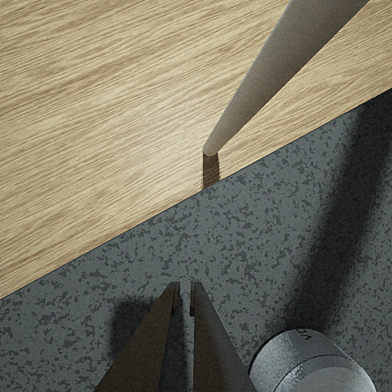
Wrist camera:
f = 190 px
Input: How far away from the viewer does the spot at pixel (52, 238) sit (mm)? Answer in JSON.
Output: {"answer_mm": 989}
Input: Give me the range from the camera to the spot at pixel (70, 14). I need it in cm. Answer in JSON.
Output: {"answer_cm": 101.0}
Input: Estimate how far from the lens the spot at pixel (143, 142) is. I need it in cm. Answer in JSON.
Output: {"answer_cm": 105.3}
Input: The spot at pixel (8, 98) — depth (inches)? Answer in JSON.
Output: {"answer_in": 38.1}
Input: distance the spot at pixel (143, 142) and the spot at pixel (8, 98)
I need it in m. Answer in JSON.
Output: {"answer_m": 0.712}
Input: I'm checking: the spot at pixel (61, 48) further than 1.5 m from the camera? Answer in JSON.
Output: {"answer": false}
